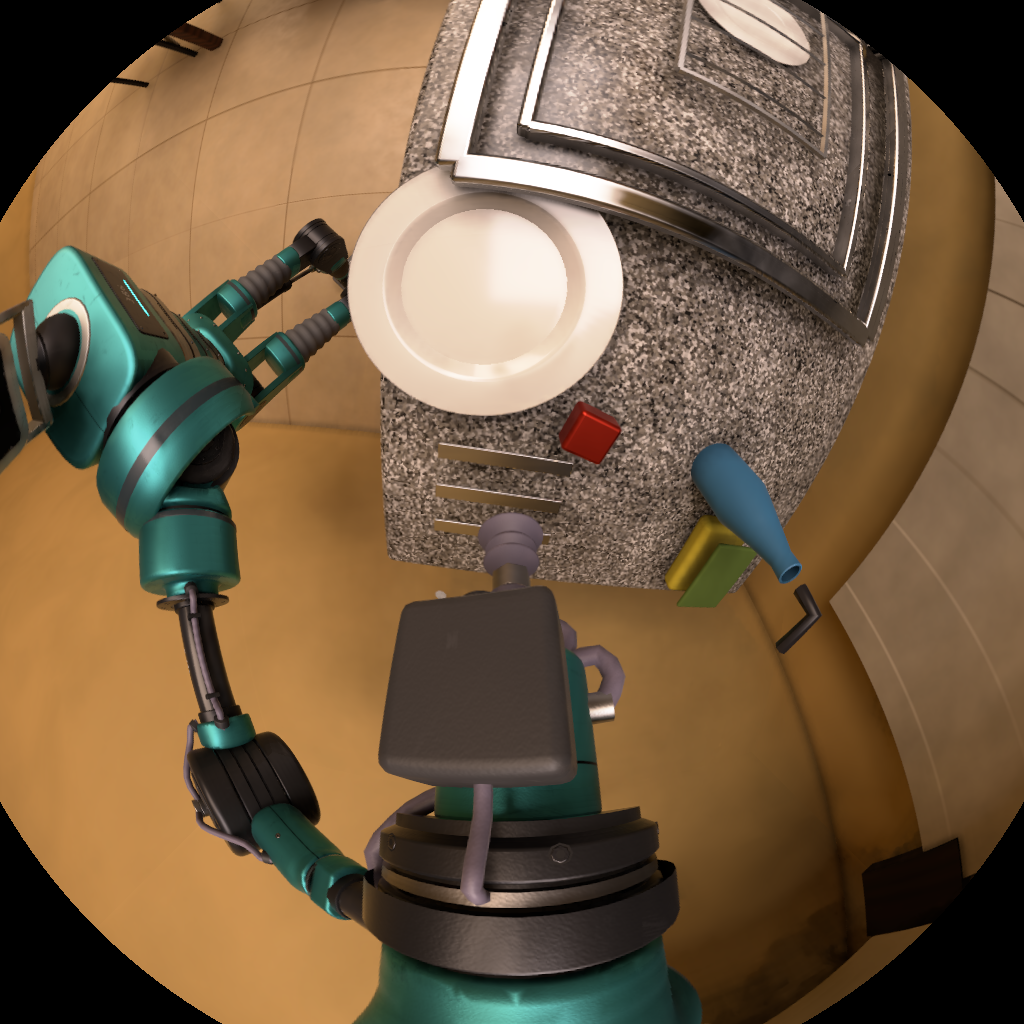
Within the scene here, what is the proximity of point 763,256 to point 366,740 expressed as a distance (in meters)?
0.871

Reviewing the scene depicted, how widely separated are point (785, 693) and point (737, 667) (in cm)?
19.1

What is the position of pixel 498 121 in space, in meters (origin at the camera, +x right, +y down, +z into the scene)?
(-0.012, -0.352, 0.179)

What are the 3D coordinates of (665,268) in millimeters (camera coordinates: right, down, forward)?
(150, -239, 268)

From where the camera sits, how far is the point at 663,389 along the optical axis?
1.147ft

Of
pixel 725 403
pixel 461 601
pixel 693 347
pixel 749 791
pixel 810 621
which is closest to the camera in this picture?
pixel 461 601

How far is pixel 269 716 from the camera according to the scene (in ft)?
1.595

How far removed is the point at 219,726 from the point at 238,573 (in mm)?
134

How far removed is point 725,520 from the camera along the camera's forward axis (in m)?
0.342

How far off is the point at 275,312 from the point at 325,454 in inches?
24.90

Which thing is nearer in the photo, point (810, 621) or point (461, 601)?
point (461, 601)

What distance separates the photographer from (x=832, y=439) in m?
0.370

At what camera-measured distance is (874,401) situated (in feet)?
1.735

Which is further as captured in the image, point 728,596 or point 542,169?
point 728,596

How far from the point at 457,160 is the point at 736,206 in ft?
0.864

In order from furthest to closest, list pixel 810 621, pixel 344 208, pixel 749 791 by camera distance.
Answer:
pixel 344 208, pixel 749 791, pixel 810 621

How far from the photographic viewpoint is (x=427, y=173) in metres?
0.202

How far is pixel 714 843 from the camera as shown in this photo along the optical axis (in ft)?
1.296

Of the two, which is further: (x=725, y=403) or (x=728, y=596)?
(x=728, y=596)

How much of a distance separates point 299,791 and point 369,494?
96.9cm

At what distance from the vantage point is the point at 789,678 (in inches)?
28.27

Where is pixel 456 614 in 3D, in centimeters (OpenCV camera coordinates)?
(-1.0, 1.9, 6.4)

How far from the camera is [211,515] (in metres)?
0.219
